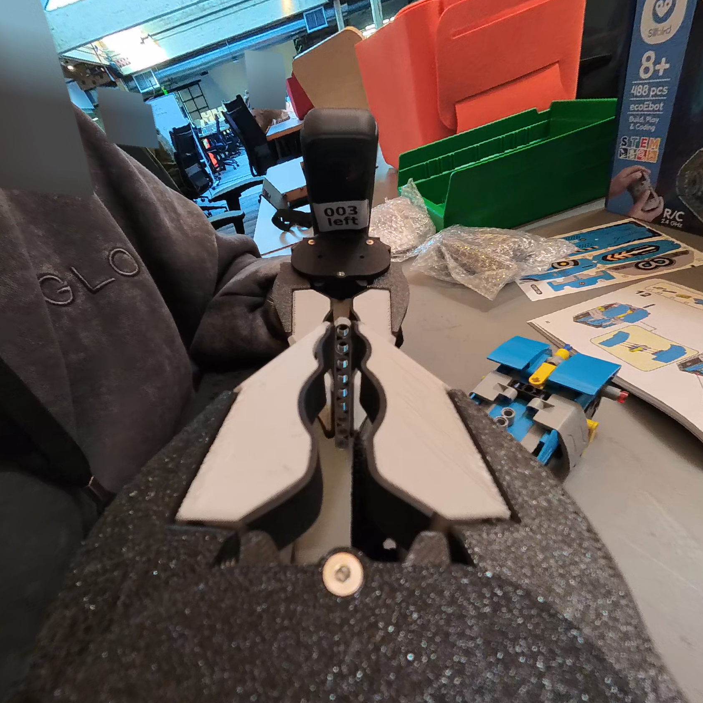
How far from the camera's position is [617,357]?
26.0 centimetres

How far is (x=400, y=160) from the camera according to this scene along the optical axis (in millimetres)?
592

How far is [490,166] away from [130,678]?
1.669 ft

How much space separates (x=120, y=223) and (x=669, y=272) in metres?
0.518

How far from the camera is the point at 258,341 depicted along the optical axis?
1.161 feet

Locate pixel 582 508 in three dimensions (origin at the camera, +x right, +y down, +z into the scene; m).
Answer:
(0.134, 0.091, 0.196)

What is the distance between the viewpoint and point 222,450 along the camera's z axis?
76mm

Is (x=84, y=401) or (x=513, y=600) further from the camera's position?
(x=84, y=401)

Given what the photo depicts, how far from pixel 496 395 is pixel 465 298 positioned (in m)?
0.201

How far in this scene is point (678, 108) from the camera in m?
0.337

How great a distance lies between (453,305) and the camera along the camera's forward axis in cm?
38.5

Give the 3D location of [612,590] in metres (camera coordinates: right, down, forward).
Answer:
(0.041, 0.038, 0.053)

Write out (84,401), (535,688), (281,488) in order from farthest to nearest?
(84,401)
(281,488)
(535,688)

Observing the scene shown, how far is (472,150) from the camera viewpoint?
0.599 m

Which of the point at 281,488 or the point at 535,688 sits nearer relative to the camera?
the point at 535,688

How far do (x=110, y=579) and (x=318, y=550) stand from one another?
0.608 feet

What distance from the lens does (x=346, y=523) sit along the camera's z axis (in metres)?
0.223

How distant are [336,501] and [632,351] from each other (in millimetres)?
250

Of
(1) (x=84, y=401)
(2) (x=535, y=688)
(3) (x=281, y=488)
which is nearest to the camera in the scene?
(2) (x=535, y=688)

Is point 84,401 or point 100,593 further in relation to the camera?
point 84,401

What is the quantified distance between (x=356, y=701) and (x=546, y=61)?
2.636ft

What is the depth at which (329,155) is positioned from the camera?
0.654 ft

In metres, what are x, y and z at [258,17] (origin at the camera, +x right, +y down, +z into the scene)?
(-1.364, -4.854, 4.991)
